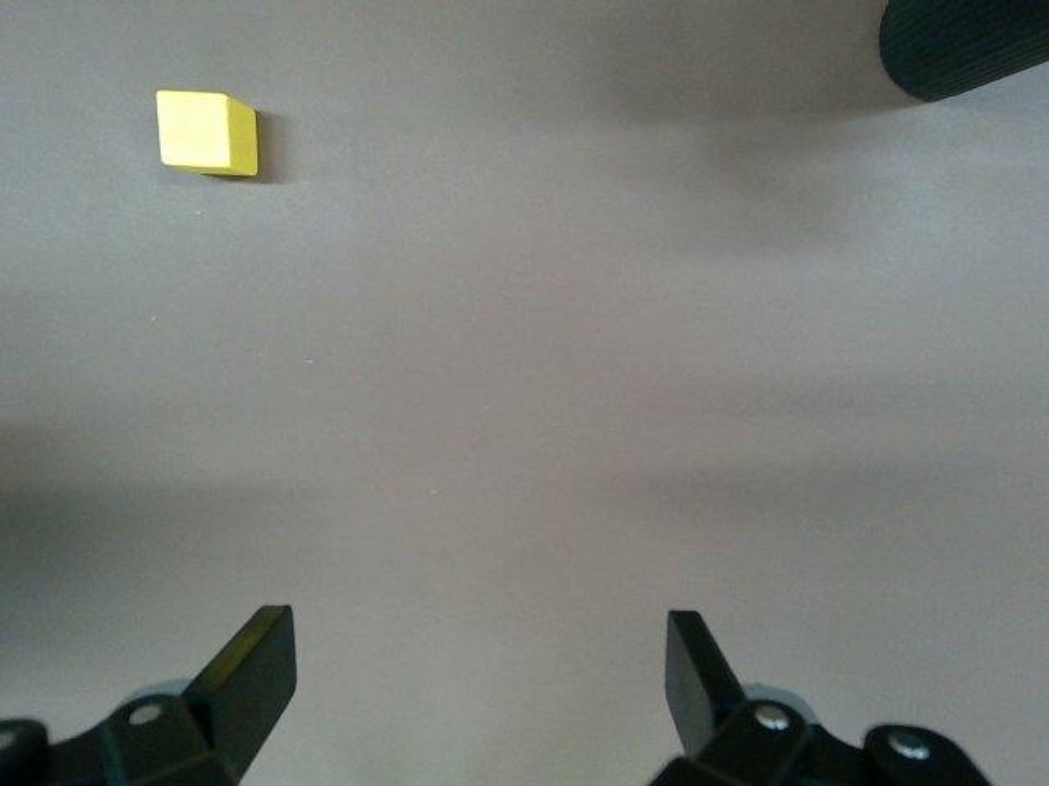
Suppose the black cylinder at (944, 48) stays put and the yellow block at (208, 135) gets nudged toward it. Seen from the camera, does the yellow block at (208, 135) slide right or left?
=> right
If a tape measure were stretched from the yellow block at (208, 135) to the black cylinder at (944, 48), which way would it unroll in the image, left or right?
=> right
